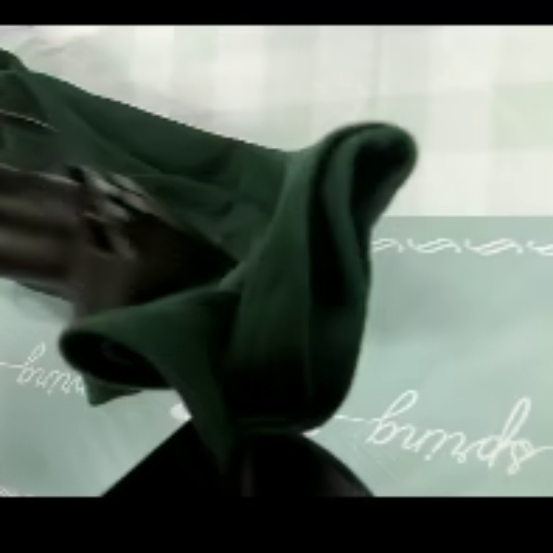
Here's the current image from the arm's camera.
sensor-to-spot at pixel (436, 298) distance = 410 mm.
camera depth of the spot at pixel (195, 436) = 159 mm.
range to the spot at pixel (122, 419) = 495 mm.
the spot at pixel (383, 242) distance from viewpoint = 427 mm.
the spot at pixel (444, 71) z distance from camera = 416 mm.
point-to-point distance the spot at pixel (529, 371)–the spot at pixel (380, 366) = 86 mm.
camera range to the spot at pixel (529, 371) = 385 mm.
